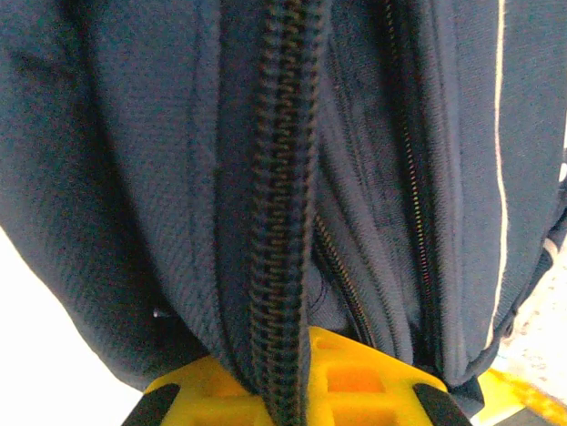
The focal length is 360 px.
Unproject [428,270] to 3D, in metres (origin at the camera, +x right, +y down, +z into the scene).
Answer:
(0.042, 0.017, 0.102)

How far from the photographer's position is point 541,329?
0.708m

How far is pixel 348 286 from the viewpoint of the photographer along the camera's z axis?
89 mm

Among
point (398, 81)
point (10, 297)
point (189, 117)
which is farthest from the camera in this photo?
point (10, 297)

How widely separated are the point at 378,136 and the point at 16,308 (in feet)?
0.552

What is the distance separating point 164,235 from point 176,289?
0.41 inches

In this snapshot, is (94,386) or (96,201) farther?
(94,386)

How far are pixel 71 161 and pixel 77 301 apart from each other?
0.092ft

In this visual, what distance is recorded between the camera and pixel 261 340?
60 millimetres

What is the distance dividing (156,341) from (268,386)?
3.1 centimetres

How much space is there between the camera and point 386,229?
9.6 centimetres

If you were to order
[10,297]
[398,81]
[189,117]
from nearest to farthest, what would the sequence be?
[189,117] → [398,81] → [10,297]

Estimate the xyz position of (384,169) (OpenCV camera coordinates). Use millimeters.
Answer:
(26, -11, 91)

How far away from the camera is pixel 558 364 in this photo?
2.193ft

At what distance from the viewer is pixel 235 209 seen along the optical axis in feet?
0.188

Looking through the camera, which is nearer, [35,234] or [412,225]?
[35,234]

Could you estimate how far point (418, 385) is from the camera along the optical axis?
61mm

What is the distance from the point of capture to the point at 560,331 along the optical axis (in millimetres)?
689

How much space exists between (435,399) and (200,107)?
5.9 centimetres

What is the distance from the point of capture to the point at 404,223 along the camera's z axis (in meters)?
0.097

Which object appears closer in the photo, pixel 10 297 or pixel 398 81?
pixel 398 81

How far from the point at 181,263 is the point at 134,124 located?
0.024 meters

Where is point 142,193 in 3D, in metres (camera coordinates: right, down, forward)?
(-0.024, -0.003, 0.062)
